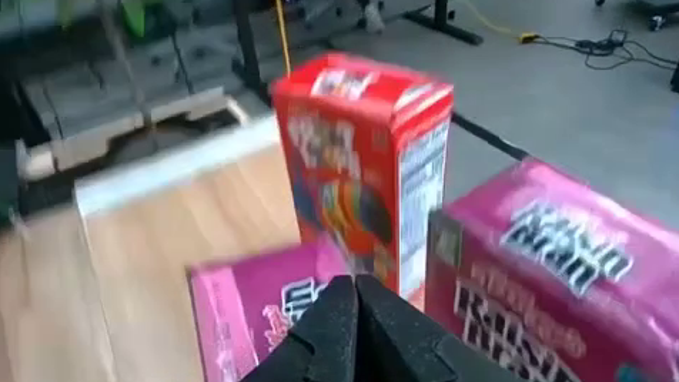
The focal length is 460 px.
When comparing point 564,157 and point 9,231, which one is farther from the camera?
point 564,157

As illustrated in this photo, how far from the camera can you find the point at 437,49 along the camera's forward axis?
3023mm

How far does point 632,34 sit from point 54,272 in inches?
131.23

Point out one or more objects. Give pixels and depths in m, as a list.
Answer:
- Raisin Bran box (591, 292): 0.107 m

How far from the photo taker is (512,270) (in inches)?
4.79

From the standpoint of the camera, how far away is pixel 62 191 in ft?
2.017

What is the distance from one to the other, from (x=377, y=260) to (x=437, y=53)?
2.931m

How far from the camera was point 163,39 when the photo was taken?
355.7cm

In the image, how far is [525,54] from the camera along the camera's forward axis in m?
2.834

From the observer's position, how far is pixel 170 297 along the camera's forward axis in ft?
0.912

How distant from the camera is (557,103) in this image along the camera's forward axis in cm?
236.2

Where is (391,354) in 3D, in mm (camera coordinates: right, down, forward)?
(8, 26, 72)

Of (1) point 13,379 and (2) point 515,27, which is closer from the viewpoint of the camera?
(1) point 13,379

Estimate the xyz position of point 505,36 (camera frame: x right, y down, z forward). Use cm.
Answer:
(105.8, -98.8, 307.0)

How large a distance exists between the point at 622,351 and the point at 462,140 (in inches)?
84.32

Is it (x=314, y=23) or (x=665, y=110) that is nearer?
(x=665, y=110)

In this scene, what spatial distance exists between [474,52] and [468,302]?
3.017 m

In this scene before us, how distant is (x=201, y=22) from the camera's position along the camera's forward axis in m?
3.380
